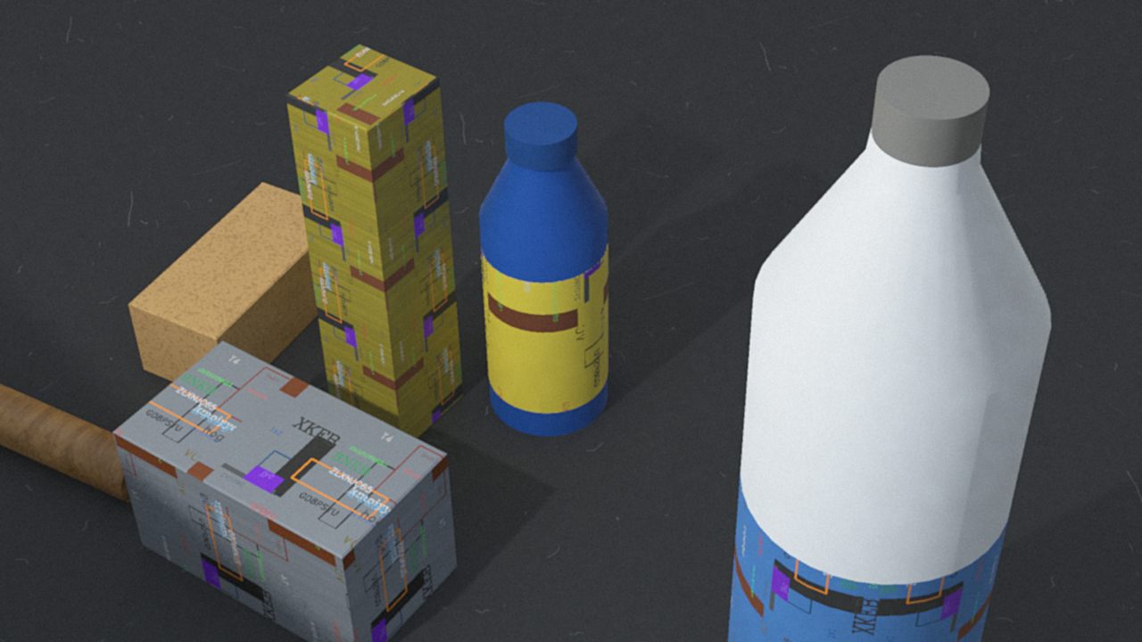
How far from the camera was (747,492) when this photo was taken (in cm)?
58.0

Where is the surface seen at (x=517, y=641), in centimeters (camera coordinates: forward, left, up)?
(73.6, 2.2, -13.1)

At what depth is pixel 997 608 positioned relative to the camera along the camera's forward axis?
745mm

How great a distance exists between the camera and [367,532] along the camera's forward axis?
68.7 centimetres

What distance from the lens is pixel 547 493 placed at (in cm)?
79.6

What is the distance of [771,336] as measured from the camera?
0.526 m

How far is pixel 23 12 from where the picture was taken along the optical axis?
1.094m

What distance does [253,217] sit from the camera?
0.874 metres

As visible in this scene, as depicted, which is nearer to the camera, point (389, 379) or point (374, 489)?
point (374, 489)

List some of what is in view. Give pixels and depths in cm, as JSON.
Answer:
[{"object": "box", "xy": [379, 235], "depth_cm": 73.0}]

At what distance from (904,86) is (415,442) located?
30.3 centimetres

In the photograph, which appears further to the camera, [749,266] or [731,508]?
[749,266]

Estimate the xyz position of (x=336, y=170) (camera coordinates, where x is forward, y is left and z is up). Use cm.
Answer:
(72.2, 9.4, 6.0)

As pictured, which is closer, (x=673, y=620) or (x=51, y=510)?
(x=673, y=620)

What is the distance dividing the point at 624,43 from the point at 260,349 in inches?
12.98

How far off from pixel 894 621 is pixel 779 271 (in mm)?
124

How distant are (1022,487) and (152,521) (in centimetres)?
37.9

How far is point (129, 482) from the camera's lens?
747 millimetres
